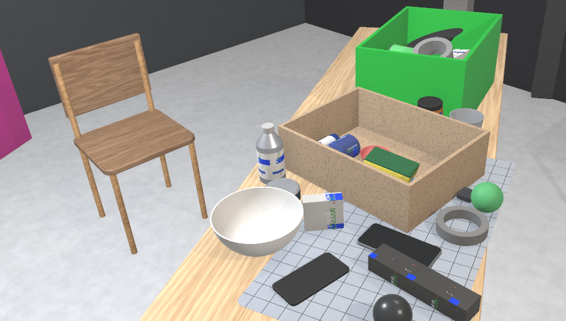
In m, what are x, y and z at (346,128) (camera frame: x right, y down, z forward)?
(0.179, -0.091, 1.543)

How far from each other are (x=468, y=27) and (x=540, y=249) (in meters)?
1.145

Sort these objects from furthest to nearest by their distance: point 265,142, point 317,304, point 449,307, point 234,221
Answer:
point 265,142 → point 234,221 → point 317,304 → point 449,307

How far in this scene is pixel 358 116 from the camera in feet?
5.124

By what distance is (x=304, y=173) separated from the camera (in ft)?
4.469

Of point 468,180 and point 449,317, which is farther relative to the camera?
point 468,180

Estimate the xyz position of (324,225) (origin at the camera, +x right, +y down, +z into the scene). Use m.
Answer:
(0.089, 0.139, 1.187)

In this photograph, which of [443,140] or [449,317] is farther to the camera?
[443,140]

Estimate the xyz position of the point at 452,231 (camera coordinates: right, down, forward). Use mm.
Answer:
(345, 144, 1123)

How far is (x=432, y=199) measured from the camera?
3.891 ft

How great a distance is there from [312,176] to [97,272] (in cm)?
148.7

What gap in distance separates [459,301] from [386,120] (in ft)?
2.115

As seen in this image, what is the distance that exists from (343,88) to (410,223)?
752 millimetres

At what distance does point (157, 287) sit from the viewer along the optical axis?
2.331 m

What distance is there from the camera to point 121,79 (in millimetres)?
2585

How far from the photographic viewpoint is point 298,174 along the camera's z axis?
54.37 inches

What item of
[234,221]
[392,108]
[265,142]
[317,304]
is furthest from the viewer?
[392,108]

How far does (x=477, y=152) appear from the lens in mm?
1256

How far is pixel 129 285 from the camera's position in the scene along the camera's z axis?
7.724 ft

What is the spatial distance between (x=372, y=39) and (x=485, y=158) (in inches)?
19.32

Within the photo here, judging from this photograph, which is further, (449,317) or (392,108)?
(392,108)

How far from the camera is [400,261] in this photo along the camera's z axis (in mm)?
1037

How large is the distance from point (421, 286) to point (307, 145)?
455 mm
